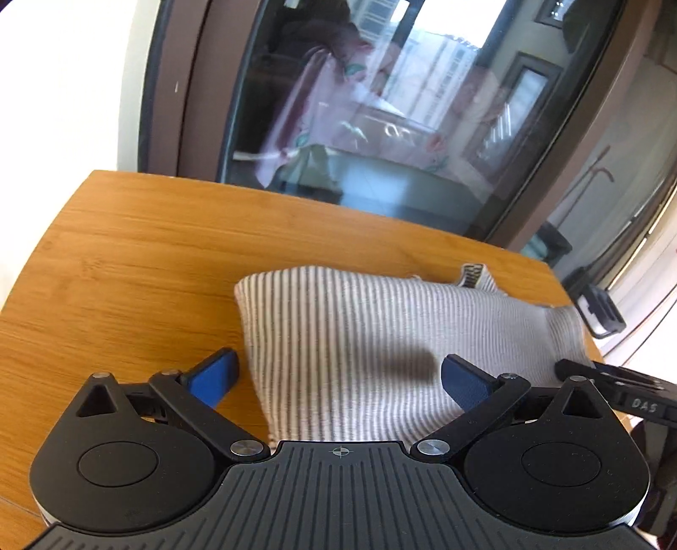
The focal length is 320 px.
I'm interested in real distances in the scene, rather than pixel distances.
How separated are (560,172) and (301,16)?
2.037 feet

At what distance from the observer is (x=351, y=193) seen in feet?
2.107

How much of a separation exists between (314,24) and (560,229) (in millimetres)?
1386

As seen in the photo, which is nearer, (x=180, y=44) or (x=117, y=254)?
(x=117, y=254)

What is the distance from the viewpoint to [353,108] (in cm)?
49.7

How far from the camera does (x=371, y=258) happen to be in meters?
0.253

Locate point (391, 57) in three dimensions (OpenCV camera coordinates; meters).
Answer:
(0.087, -0.375, 0.431)

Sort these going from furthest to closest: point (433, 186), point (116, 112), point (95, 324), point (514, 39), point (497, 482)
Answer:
point (433, 186), point (514, 39), point (116, 112), point (95, 324), point (497, 482)

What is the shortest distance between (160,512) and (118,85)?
372mm

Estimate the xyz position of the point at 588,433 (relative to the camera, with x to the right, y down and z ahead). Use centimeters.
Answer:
(6.1, 3.7, 5.3)

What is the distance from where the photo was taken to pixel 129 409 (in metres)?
0.067

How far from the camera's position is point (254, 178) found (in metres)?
0.558

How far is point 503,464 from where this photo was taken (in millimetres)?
52

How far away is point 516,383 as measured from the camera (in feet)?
0.279

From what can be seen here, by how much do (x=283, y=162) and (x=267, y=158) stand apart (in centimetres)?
3.2

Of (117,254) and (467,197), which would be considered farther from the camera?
(467,197)

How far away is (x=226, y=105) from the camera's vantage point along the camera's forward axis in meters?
0.394

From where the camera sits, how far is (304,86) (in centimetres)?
44.4

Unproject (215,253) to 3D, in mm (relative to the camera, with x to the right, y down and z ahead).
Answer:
(-83, -19, 199)

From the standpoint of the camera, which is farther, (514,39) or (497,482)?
(514,39)

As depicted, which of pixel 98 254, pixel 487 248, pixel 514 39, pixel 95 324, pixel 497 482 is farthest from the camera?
pixel 514 39

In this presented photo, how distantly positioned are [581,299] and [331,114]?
3.259 ft

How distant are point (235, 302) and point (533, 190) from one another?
740 mm
